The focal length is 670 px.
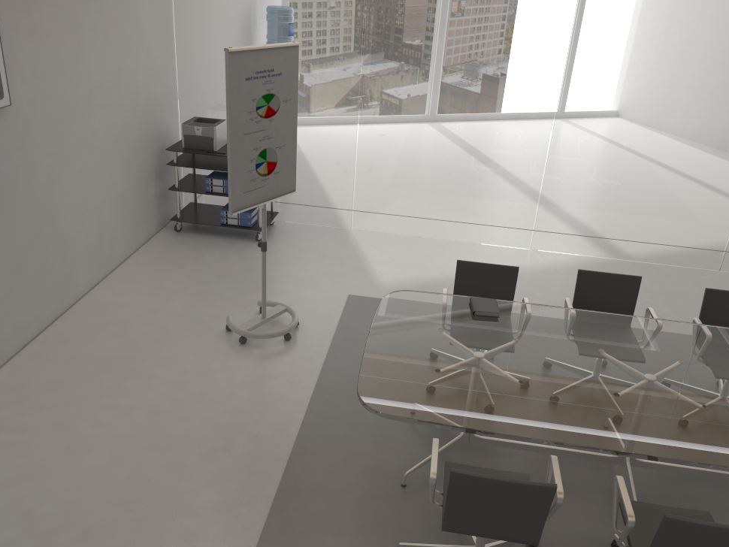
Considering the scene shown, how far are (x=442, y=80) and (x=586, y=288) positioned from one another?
2742mm

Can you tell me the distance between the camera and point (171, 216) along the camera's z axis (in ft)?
23.0

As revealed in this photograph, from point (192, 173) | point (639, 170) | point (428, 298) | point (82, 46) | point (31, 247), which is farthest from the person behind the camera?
point (192, 173)

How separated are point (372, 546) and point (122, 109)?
422 centimetres

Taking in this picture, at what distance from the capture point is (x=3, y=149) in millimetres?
4226

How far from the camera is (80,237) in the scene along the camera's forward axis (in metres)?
5.26

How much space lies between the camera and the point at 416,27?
20.3 feet

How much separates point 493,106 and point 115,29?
3.42 meters

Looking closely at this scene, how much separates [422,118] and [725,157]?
9.38 ft

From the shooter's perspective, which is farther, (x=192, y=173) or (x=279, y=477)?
(x=192, y=173)

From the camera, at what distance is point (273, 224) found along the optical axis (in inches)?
280

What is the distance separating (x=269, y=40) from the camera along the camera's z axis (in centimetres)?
643

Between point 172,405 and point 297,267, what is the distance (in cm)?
223

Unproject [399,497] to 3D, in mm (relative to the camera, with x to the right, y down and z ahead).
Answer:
(190, 1214, 3617)

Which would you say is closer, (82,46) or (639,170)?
(82,46)

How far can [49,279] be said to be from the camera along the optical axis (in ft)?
16.1

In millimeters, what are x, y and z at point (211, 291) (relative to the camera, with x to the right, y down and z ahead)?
(-1294, 156, 5628)

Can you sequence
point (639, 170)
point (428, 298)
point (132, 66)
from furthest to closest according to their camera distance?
point (639, 170)
point (132, 66)
point (428, 298)

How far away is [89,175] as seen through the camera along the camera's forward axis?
17.3 ft

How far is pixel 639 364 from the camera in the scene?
365 cm

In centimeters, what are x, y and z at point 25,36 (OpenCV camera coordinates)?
(-220, -154, 431)

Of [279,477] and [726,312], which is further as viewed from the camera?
[726,312]

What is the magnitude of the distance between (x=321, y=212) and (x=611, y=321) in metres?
3.73
